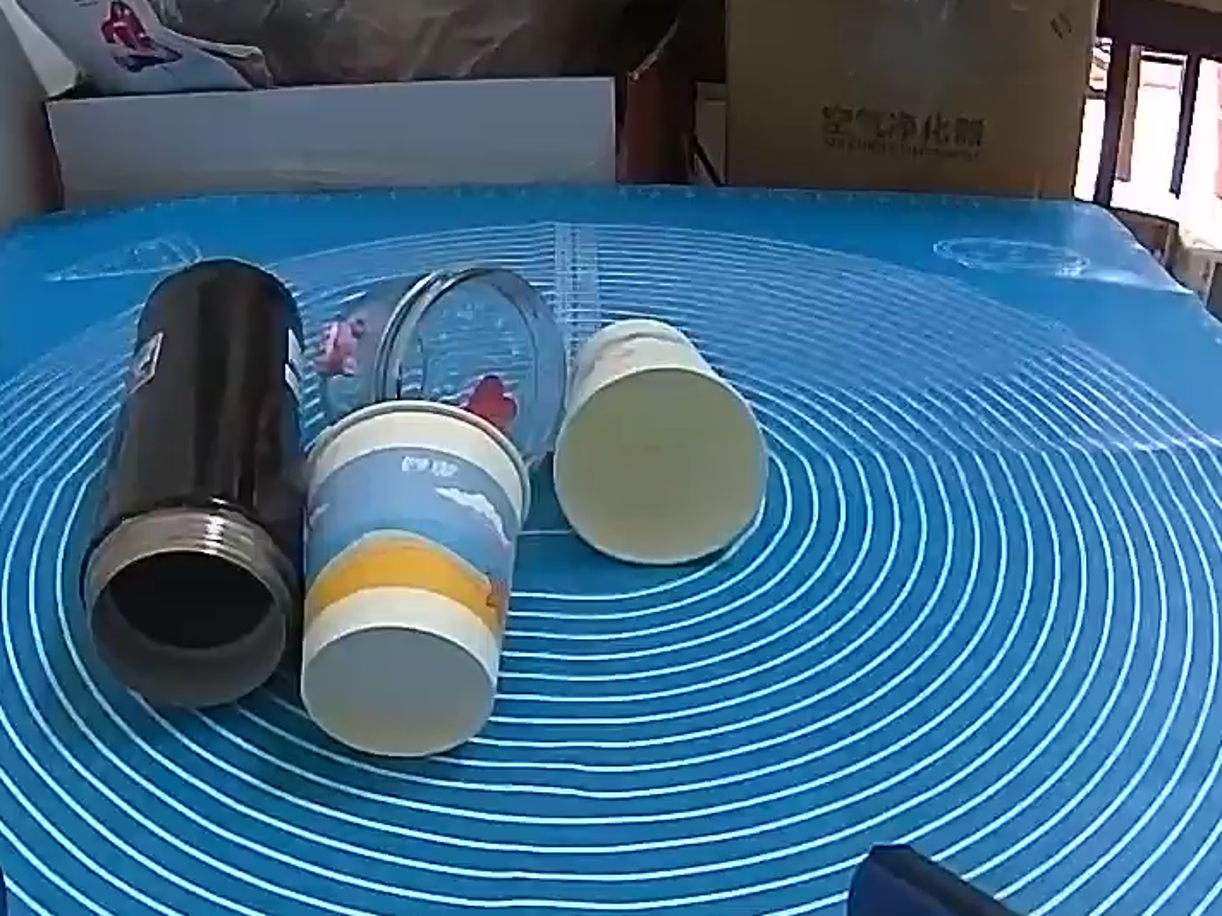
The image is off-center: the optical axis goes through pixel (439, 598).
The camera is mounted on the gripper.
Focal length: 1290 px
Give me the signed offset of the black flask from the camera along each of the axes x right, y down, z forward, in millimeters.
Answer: [-68, -20, 362]
